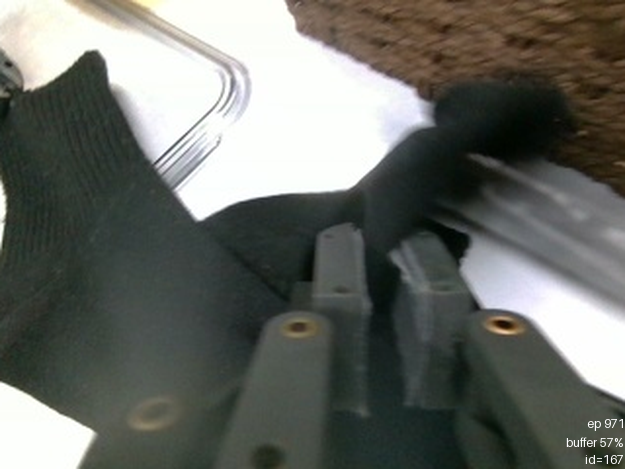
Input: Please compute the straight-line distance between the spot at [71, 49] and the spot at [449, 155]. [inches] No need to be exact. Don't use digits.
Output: nine inches
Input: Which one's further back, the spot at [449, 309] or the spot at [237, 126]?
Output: the spot at [237, 126]
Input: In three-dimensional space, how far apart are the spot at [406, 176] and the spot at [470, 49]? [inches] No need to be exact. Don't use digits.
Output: three inches
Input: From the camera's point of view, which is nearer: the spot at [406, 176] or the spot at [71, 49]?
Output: the spot at [406, 176]
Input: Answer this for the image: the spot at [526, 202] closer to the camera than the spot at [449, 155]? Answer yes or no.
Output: no
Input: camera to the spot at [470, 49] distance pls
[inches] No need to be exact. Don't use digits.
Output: five inches
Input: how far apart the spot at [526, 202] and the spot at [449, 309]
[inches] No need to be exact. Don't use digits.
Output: three inches
